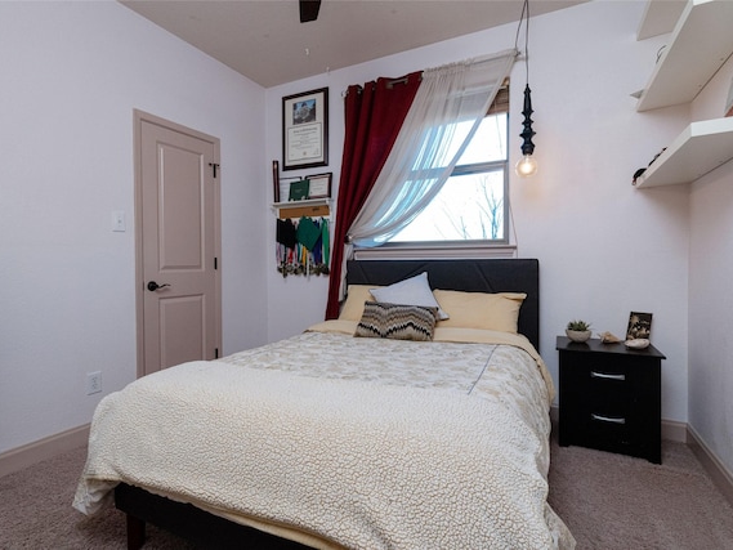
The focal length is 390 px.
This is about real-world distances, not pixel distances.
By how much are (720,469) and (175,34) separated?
4204 millimetres

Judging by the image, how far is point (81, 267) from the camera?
232 cm

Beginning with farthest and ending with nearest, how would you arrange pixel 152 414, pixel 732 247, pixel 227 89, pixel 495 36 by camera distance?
1. pixel 227 89
2. pixel 495 36
3. pixel 732 247
4. pixel 152 414

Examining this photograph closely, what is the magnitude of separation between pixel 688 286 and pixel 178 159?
3537mm

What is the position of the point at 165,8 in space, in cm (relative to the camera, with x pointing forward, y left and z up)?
(255, 134, 177)

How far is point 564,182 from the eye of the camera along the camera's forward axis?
262 cm

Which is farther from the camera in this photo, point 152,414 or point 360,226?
point 360,226

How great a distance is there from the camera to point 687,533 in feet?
4.99

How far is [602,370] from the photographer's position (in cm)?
218

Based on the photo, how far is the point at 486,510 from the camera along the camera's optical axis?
85 cm

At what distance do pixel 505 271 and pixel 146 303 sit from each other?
2.52m

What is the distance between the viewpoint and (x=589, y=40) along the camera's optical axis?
2.55m

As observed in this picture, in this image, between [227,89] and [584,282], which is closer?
[584,282]

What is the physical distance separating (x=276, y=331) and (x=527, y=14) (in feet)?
10.5

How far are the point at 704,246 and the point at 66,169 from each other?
362cm

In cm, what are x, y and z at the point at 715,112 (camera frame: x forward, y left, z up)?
(197, -176, 82)

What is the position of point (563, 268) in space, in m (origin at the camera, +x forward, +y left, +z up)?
(2.63, -1.33, 0.04)

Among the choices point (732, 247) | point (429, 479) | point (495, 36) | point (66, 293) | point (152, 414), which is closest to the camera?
point (429, 479)

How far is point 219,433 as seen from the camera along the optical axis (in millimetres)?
1126

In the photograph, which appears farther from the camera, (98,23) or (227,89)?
(227,89)

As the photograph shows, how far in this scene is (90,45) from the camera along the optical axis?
7.69 feet

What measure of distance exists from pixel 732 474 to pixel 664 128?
191 cm

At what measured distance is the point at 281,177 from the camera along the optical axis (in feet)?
12.0
